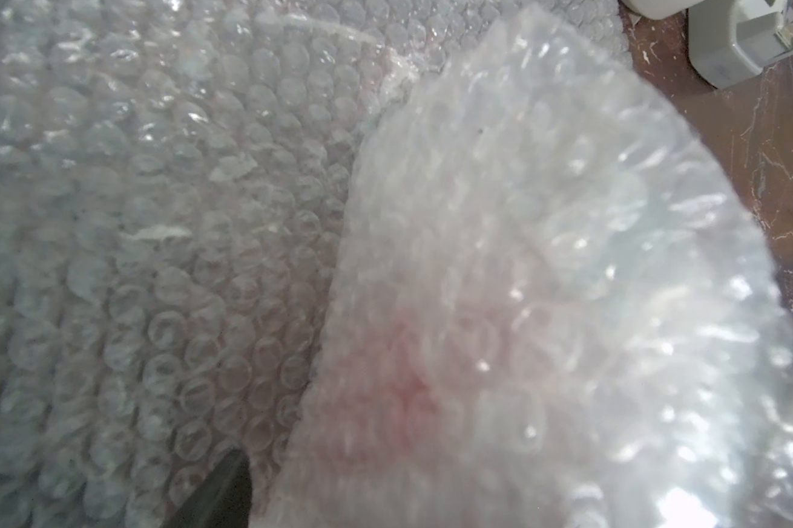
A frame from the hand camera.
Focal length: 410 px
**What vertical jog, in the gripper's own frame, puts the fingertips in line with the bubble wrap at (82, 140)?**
up: 6.1 cm

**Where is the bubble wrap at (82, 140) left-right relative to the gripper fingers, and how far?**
left: 7.7 cm

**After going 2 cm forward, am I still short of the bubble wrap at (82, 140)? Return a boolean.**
true

